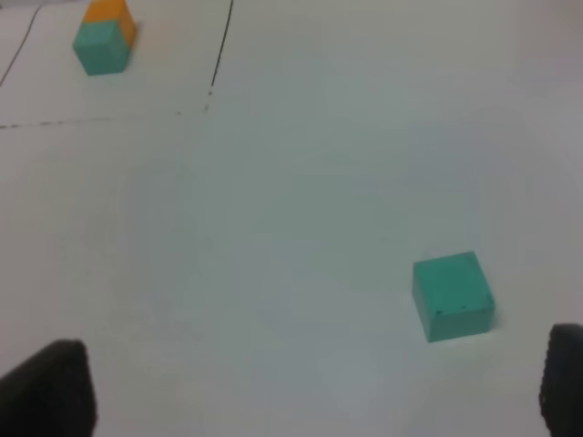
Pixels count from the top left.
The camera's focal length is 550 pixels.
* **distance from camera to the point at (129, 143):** 53.0 cm
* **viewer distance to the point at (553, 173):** 44.0 cm
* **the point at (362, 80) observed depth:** 54.2 cm
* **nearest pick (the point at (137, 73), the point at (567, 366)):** The point at (567, 366)
